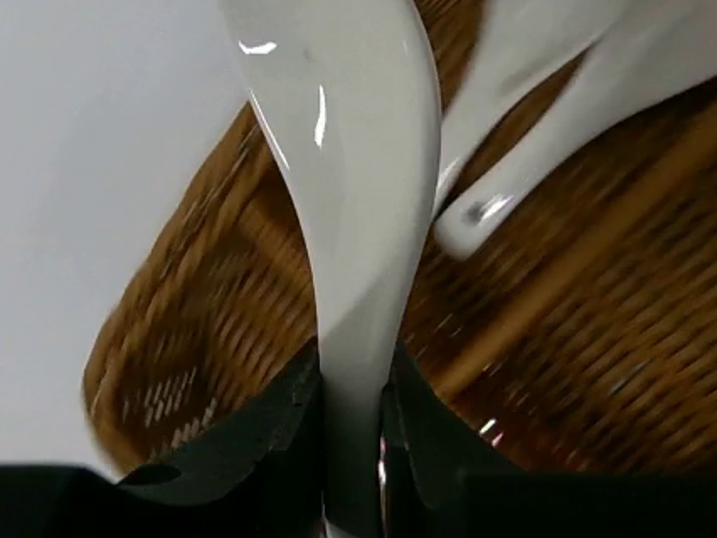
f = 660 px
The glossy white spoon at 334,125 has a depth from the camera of 133mm.
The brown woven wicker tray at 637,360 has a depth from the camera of 223mm.
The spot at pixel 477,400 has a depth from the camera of 213mm.
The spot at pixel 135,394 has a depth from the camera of 266mm.
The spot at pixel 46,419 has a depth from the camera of 369mm.
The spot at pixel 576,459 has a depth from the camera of 234mm.
